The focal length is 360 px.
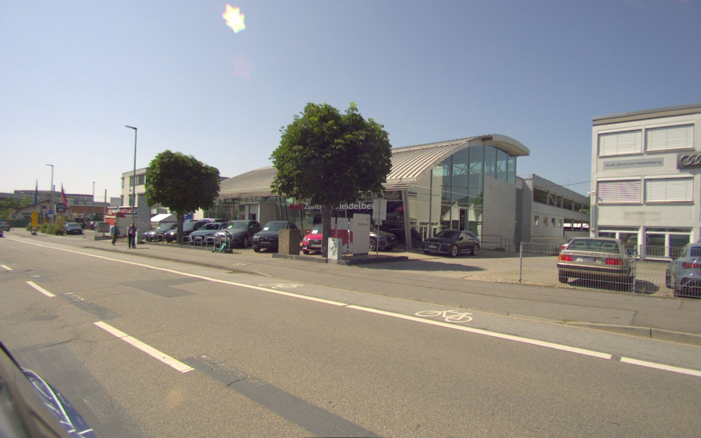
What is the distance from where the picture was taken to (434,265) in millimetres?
15588

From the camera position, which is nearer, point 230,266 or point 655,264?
point 655,264

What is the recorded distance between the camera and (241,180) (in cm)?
3825

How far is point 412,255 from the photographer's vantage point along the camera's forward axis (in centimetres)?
2000

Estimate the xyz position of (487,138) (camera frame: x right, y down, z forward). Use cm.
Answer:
(1191, -649, 3055)

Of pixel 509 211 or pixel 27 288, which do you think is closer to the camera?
pixel 27 288

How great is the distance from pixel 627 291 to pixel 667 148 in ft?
57.7

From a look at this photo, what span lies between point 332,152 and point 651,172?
20.6 metres

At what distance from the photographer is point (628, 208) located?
22708 mm

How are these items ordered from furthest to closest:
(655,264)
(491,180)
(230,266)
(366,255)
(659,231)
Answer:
(491,180), (659,231), (366,255), (230,266), (655,264)

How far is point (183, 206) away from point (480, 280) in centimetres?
2127

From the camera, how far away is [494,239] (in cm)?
3333

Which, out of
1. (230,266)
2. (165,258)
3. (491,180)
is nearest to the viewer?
(230,266)

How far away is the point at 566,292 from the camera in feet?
28.6

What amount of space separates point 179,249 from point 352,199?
40.3 ft

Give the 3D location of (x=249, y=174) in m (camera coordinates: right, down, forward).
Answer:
(-10.82, -4.79, 41.16)

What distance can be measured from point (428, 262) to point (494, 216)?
19.1 metres

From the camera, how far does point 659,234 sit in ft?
71.5

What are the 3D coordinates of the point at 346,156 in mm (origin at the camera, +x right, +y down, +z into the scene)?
(62, -2399, 14613)

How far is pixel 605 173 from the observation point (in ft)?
77.2

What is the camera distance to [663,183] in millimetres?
21738

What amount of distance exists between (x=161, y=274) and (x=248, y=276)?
2671 mm

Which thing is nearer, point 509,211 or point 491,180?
point 491,180
